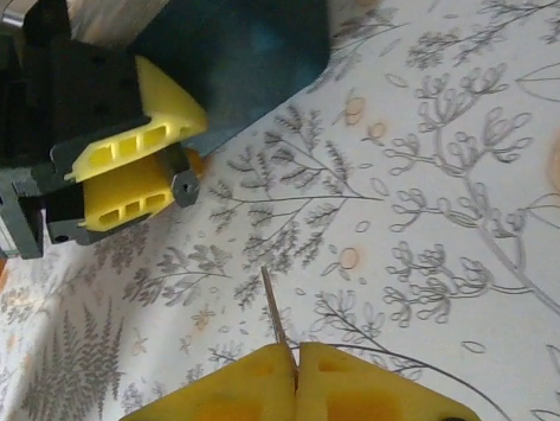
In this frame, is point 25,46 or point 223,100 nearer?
point 25,46

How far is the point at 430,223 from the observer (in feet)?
0.538

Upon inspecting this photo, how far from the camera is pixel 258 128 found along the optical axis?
255mm

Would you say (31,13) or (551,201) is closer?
(551,201)

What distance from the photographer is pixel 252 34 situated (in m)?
0.196

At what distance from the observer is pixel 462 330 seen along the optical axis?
146mm

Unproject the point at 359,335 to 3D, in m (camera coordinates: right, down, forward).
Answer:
(0.029, 0.046, 0.172)

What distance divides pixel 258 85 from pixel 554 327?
0.519 ft

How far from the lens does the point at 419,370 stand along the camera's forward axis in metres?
0.152

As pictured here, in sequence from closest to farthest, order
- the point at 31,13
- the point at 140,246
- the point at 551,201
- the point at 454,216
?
the point at 551,201, the point at 454,216, the point at 31,13, the point at 140,246

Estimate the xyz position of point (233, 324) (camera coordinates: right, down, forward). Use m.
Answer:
(-0.022, 0.054, 0.224)

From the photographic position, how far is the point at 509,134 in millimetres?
152

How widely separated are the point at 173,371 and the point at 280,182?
0.115 meters

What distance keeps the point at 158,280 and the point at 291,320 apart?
0.386ft

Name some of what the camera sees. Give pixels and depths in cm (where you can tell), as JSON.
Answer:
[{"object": "key", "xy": [271, 301]}, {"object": "padlock", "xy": [182, 187], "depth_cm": 20.9}, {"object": "blue painted box", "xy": [251, 27], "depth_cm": 19.3}]

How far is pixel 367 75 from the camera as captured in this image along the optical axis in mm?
207

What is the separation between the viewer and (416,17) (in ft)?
0.642
